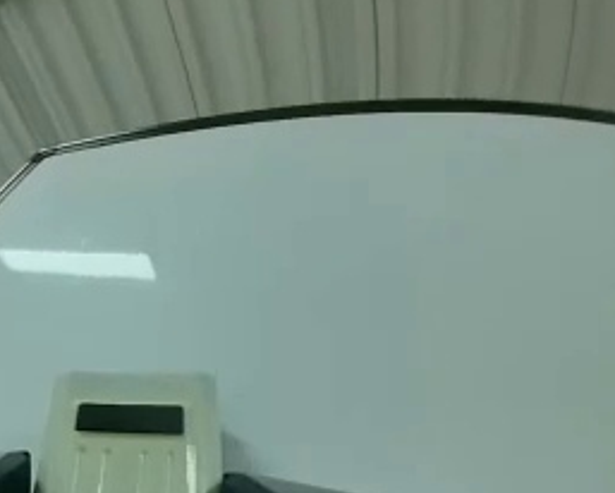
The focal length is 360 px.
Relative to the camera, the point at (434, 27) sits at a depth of 123 centimeters.
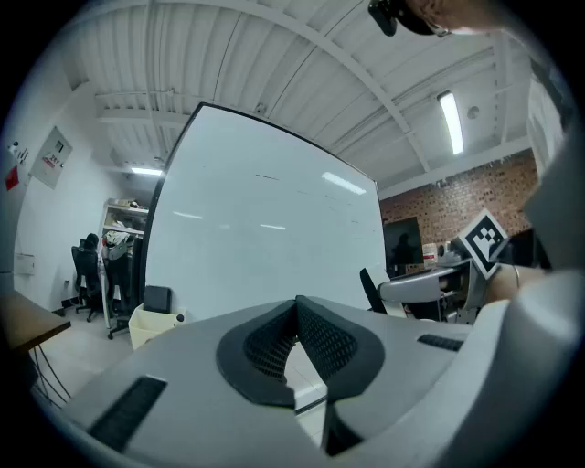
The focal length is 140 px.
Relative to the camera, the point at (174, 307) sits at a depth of 25 centimeters.
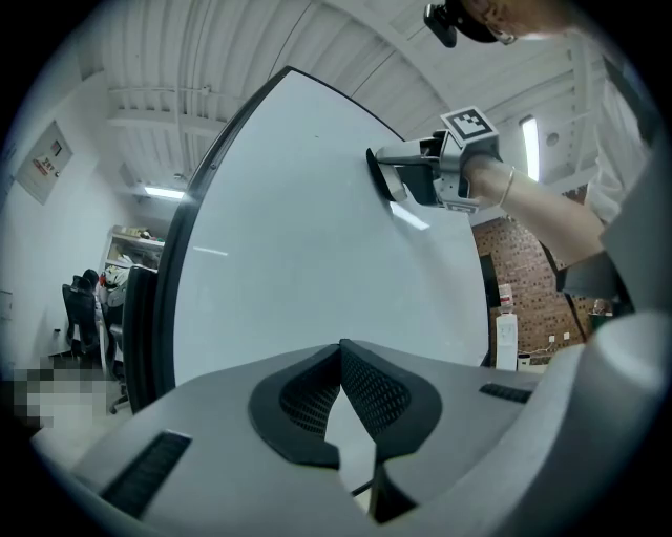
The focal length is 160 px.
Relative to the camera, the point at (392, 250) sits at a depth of 23 centimeters.
